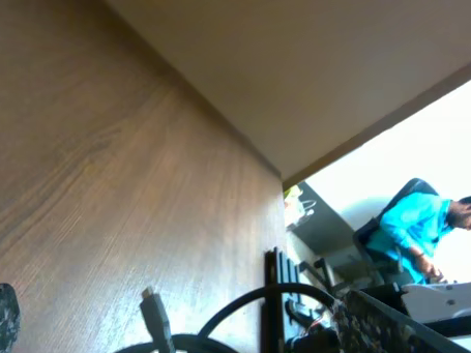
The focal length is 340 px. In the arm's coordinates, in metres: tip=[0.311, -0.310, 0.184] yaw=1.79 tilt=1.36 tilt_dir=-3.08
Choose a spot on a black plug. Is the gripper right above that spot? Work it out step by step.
Black plug: pixel (156, 324)
Going straight down, the gripper lands: below the picture
Gap right in the picture ~ 0.058 m
Gap up in the picture ~ 0.053 m
Picture right, in the arm's axes = (cos(yaw), sin(yaw)) = (cos(1.79), sin(1.79)) = (-0.217, 0.976)
Picture up, in the arm's axes = (-sin(yaw), cos(yaw)) = (-0.976, -0.217)
Move = gap right * picture right + gap up * picture up = 0.058 * (-0.217, 0.976) + 0.053 * (-0.976, -0.217) = (-0.064, 0.045) m
Goal = tip + move = (0.311, -0.310) + (-0.064, 0.045) = (0.247, -0.265) m
Distance to move = sqrt((-0.064)**2 + 0.045**2) = 0.078 m
Lined up (within 0.02 m)? 0.078 >= 0.02, so no
